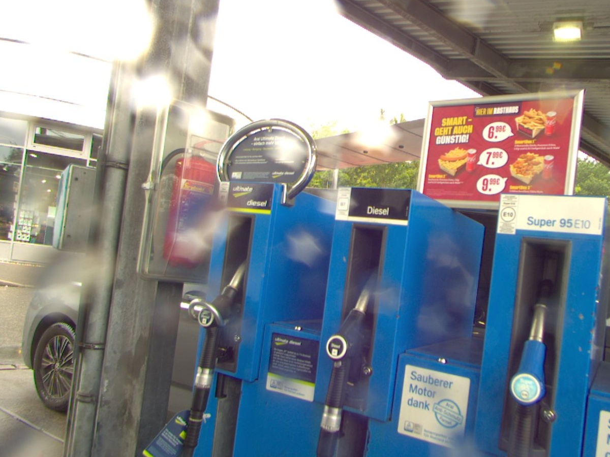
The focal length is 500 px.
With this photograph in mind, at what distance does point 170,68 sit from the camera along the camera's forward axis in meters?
2.09

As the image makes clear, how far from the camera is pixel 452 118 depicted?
4.82 ft

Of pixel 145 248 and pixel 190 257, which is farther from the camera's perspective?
pixel 145 248

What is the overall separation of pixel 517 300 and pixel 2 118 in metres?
15.3

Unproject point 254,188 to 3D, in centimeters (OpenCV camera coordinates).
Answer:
(-14, -11, 144)

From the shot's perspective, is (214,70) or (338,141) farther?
(338,141)

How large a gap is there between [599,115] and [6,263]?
1480 centimetres

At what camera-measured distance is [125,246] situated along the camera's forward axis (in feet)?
6.71

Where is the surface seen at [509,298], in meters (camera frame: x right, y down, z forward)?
(0.89, 0.30, 2.12)

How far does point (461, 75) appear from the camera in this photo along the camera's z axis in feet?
4.78

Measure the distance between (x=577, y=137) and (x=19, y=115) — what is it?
1514cm

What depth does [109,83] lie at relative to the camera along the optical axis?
2273 mm

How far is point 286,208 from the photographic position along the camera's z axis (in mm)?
1403

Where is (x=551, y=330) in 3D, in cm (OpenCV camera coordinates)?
(109, 44, 214)

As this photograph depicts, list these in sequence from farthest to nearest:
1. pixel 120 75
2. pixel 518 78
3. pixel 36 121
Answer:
pixel 36 121 > pixel 120 75 > pixel 518 78

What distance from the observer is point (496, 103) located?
1199mm

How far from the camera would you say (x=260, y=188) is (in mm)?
1467

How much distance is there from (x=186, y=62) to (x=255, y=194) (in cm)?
84

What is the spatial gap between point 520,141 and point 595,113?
20 cm

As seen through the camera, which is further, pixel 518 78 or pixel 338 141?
pixel 338 141

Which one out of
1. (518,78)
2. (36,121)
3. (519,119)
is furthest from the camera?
(36,121)

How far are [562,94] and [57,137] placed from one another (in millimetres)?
16379

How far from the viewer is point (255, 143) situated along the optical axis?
1.33 meters
